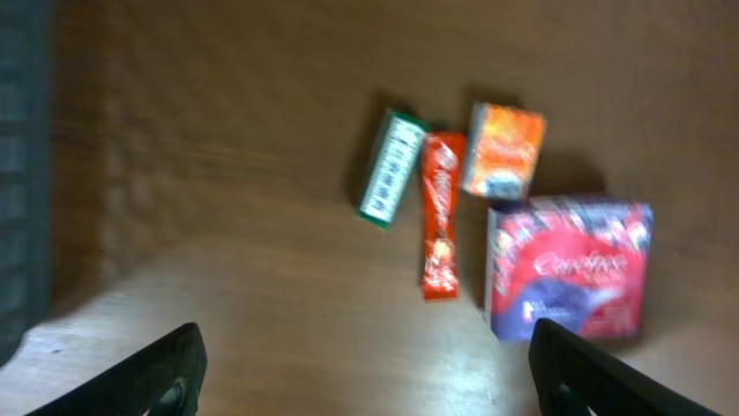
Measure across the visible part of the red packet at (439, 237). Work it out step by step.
Actual size: about 15.6 cm
Endpoints: (437, 299), (445, 131)
Apparent size = sqrt((445 - 437)^2 + (299 - 131)^2) = 168 px
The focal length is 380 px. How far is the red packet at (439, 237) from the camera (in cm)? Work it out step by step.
Depth = focal length * actual size / apparent size = 380 * 15.6 / 168 = 35.3 cm
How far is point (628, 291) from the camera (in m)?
0.32
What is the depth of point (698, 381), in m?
0.41
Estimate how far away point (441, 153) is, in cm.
32.6
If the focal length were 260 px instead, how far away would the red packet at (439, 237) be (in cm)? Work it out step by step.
Depth = focal length * actual size / apparent size = 260 * 15.6 / 168 = 24.1 cm
